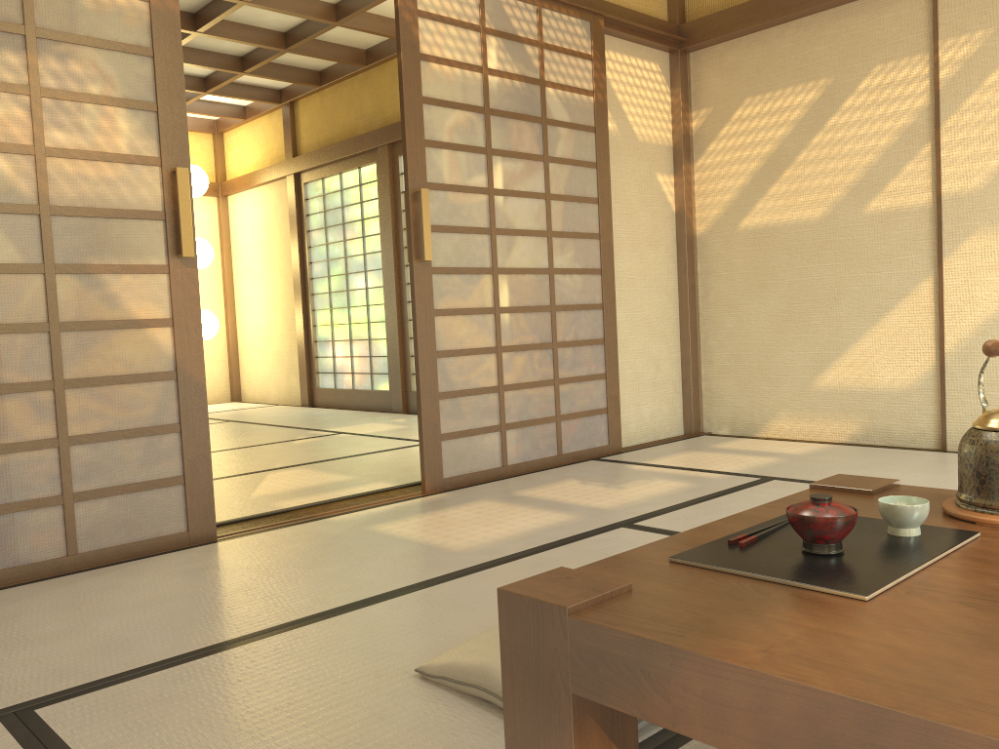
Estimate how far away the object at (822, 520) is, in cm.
128.1
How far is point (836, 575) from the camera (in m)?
1.31
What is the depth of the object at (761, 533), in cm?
141.2
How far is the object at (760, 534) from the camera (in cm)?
140.0
